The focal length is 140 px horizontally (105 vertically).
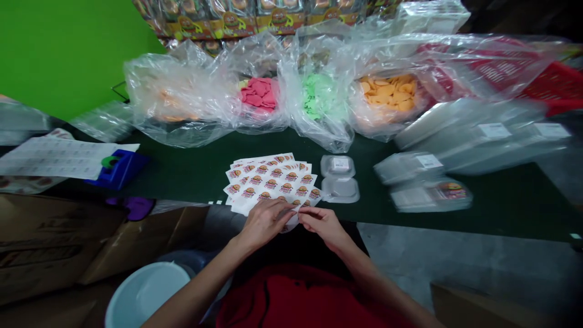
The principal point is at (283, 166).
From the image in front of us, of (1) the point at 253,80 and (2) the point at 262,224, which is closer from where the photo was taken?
(2) the point at 262,224

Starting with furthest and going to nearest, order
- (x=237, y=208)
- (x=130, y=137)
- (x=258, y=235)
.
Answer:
(x=130, y=137) → (x=237, y=208) → (x=258, y=235)

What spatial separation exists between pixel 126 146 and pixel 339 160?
0.746m

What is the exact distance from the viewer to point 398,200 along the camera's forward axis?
370 mm

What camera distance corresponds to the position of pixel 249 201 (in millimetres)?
403

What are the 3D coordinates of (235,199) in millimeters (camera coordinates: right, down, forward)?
(-135, 125, 409)

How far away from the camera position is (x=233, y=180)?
0.440 m

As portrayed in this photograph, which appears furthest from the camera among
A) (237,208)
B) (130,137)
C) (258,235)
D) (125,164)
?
(130,137)

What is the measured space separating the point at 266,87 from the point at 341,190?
57.4 cm

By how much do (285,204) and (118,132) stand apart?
27.86 inches

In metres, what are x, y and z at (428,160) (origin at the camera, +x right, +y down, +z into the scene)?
(0.312, -0.017, 0.311)

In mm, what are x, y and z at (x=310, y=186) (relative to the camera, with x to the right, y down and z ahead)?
(75, 73, 396)

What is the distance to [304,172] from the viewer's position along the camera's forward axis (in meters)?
0.441

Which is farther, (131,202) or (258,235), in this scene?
(131,202)

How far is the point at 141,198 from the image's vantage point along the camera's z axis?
620 mm

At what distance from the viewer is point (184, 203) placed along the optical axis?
69.6 centimetres

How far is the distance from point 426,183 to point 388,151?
22.4 cm

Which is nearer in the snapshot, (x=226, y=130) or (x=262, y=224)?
(x=262, y=224)

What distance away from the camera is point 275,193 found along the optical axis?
0.412 m

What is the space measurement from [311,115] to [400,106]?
32.0cm

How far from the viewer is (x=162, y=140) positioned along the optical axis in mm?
531

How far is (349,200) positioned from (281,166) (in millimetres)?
225

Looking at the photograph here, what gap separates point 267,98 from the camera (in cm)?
57.2
